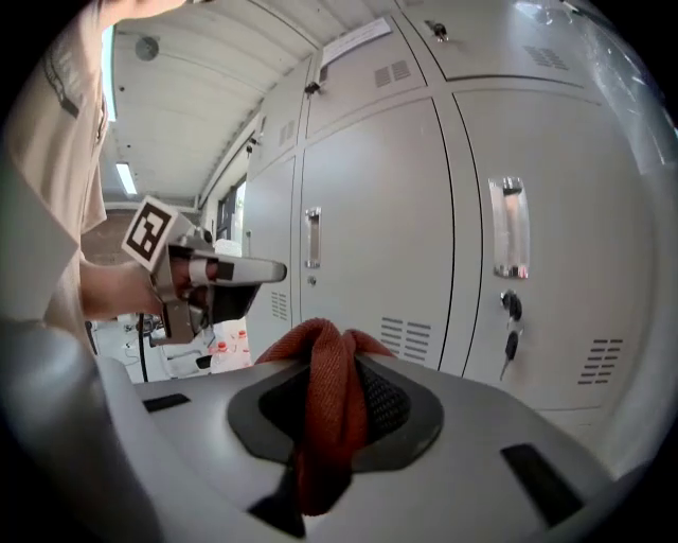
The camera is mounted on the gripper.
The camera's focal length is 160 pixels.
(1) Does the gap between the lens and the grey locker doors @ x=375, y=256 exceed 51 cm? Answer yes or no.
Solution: No.
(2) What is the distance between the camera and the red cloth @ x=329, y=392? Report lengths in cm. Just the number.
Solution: 7.2
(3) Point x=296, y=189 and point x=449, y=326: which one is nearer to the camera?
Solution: point x=449, y=326
